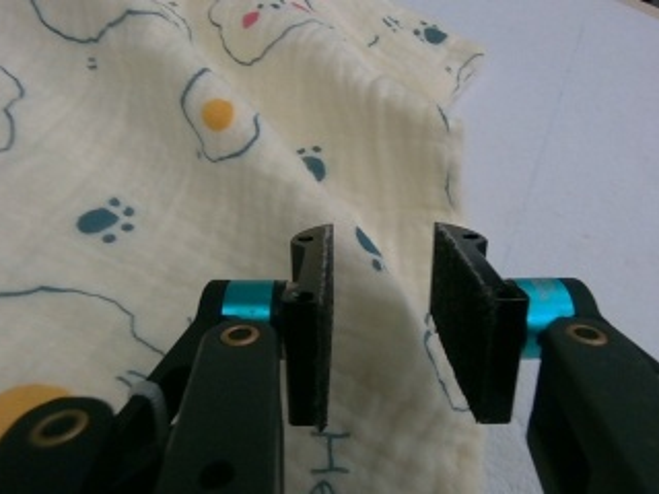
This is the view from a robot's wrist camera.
**Question:** Is the cloth at pixel (157, 155) in excess of 21 cm from the lens? Yes or no?
**Answer:** No.

**Question:** Is the spot at (579, 23) in excess of 10 cm from the lens? Yes or no?
**Answer:** Yes.

**Question:** Is the spot at (38, 369) in excess of 20 cm from the lens? Yes or no?
**Answer:** No.

**Question:** Is the spot at (29, 103) in excess of 30 cm from the lens? Yes or no?
**Answer:** No.

